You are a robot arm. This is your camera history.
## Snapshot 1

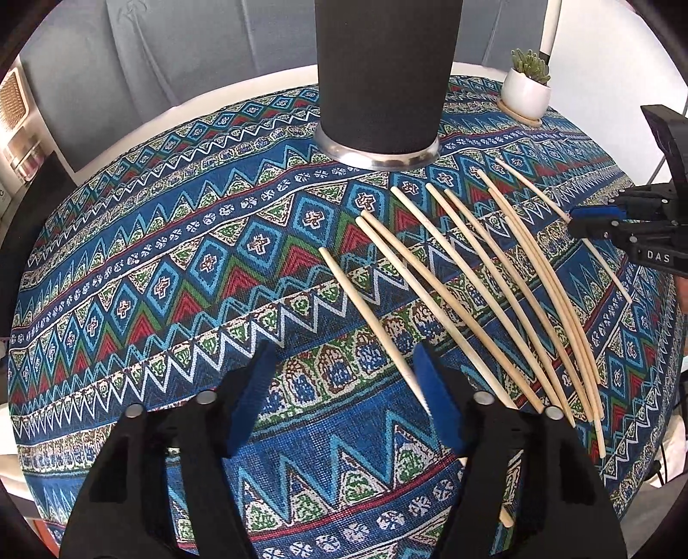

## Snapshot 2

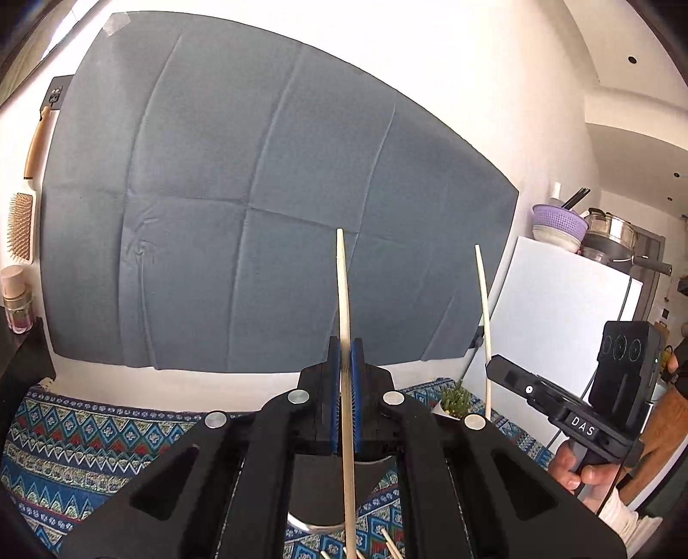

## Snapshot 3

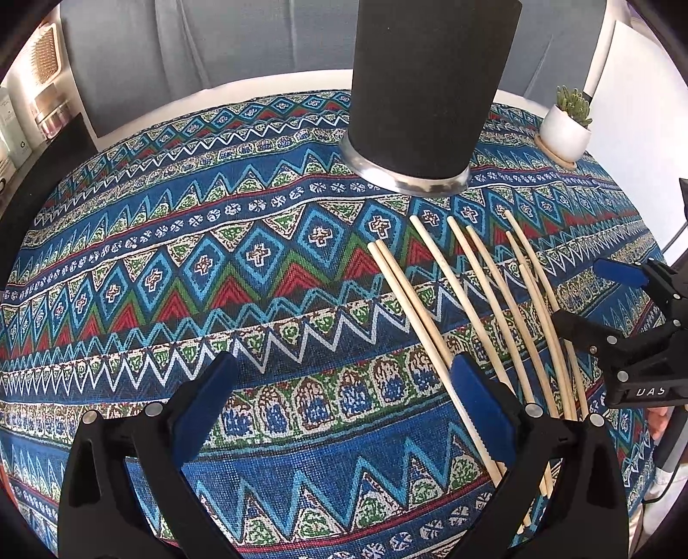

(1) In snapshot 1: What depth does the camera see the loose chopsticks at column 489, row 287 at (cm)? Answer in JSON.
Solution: {"value_cm": 14.2}
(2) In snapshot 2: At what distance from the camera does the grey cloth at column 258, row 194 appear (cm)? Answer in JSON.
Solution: {"value_cm": 37.7}
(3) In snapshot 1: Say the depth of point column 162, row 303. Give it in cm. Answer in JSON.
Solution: {"value_cm": 13.7}
